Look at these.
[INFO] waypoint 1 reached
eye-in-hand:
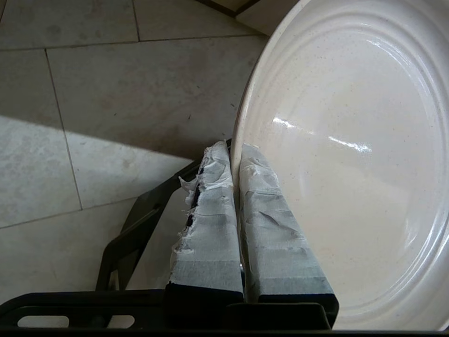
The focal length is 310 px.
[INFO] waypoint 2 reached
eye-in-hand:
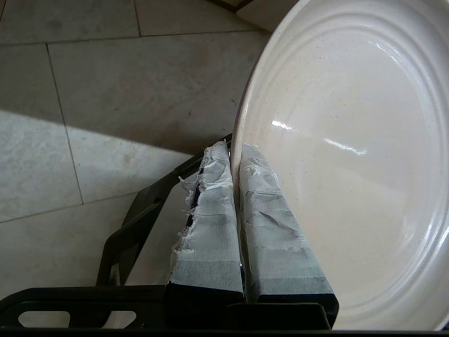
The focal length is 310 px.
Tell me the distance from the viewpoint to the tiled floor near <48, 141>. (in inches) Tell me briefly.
23 inches, roughly.
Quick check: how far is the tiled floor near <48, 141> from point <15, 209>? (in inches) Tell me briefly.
Roughly 6 inches.
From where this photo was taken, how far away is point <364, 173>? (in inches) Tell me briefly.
It's about 7 inches away.
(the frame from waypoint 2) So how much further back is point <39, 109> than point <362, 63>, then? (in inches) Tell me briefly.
16 inches.
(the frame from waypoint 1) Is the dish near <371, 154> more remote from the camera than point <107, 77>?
No
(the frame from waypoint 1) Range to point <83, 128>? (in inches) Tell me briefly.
Roughly 24 inches from the viewpoint.
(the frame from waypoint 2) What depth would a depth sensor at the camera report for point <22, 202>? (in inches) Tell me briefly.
The camera is 23 inches from point <22, 202>.
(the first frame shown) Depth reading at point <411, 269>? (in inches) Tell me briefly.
About 7 inches.
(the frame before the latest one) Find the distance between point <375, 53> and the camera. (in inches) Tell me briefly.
Roughly 7 inches from the viewpoint.
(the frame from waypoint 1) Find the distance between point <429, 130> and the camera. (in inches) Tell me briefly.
I'd say 7 inches.
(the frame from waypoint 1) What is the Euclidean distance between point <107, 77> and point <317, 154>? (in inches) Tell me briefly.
About 22 inches apart.
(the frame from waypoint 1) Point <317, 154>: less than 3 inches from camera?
No
